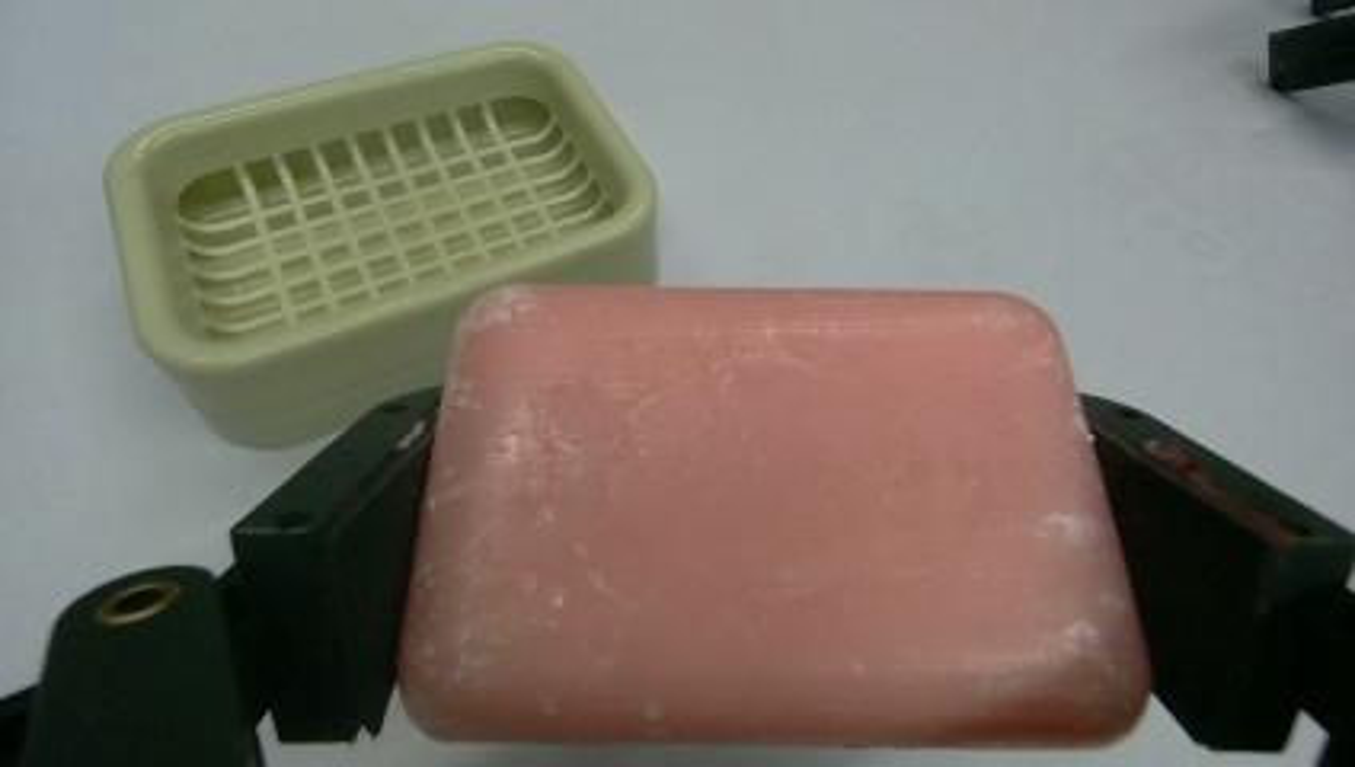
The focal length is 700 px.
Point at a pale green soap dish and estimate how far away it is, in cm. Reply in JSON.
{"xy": [330, 206], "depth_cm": 19.0}
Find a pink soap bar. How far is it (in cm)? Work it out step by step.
Location: (768, 544)
Endpoints: (424, 513), (1111, 519)
Size in the image = √((1111 − 424)² + (519 − 513)²) = 687 px
Real size ≈ 7.1 cm
Depth = focal length × real size / size in the image = 700 × 7.1 / 687 = 7.2 cm
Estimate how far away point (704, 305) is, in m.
0.082
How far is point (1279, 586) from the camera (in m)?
0.060
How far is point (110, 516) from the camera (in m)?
0.155
